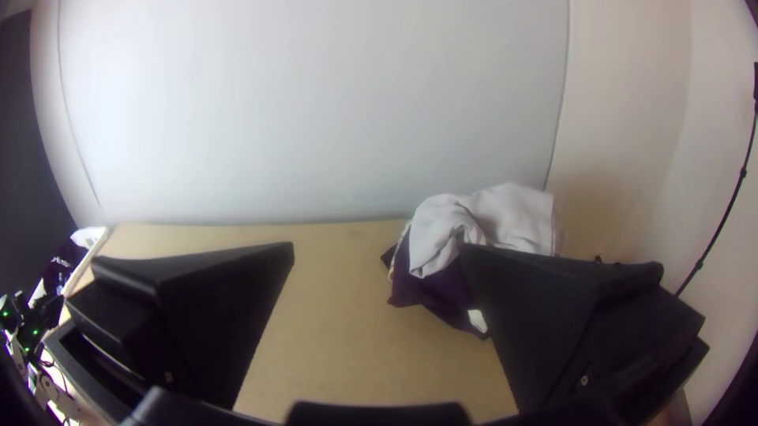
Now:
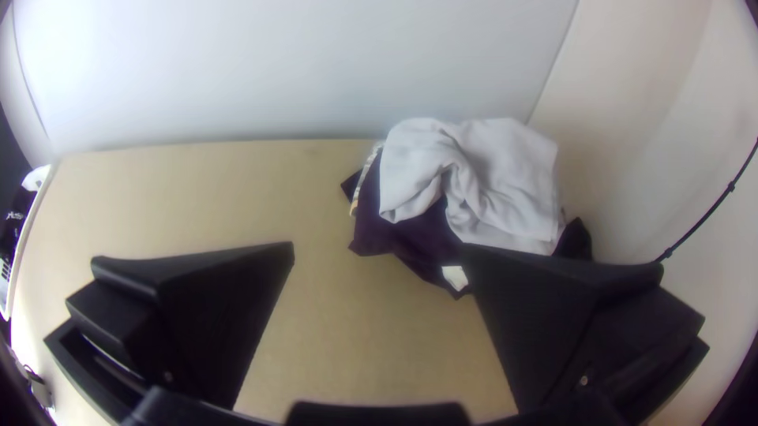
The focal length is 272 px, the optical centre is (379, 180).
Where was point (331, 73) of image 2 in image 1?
[365, 164]
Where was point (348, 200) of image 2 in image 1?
[387, 268]
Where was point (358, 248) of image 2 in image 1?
[395, 301]
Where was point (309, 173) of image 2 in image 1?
[352, 249]
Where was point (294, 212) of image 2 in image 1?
[341, 280]
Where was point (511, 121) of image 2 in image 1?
[511, 185]
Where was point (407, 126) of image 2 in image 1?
[429, 203]
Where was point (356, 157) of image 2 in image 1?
[393, 235]
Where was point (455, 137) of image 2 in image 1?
[467, 206]
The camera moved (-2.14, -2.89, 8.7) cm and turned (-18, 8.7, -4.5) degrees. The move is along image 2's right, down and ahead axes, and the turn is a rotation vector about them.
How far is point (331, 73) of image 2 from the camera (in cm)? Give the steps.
Match in image 1: (365, 164)
Lens distortion: too large to triangulate
Depth by eye: about 54.3 cm
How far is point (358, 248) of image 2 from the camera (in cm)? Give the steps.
Match in image 1: (395, 301)
Lens distortion: too large to triangulate
Depth by eye: about 33.2 cm
